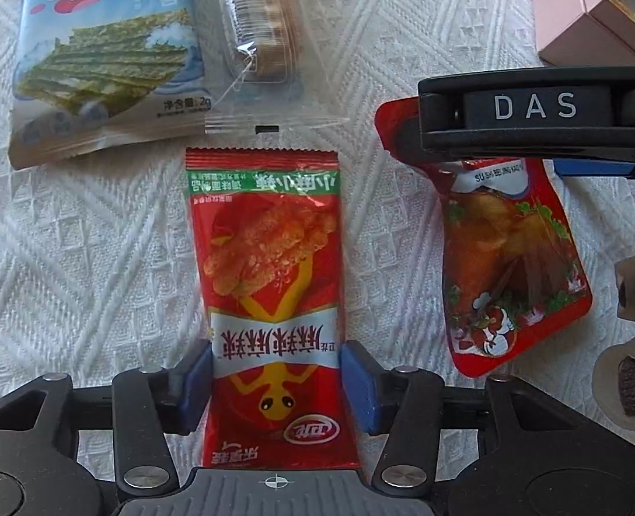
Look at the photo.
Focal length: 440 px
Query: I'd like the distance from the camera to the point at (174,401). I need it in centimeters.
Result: 9.1 cm.
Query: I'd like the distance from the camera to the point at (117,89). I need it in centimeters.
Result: 14.5 cm.
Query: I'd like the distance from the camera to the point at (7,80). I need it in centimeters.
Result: 15.0 cm.
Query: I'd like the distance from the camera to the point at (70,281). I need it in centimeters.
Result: 14.8 cm.
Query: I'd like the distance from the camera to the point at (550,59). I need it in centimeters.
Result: 22.1 cm.
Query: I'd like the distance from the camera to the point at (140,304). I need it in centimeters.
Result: 15.3 cm.
